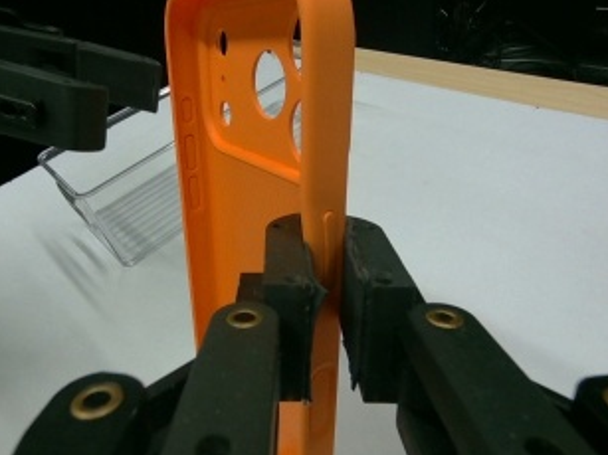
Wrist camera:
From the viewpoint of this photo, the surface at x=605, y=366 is 218 mm away.
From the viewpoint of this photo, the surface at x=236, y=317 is 69 mm away.
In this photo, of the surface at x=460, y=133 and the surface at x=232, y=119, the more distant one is the surface at x=460, y=133.
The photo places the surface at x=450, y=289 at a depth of 266 mm.
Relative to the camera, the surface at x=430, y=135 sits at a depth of 391 mm.
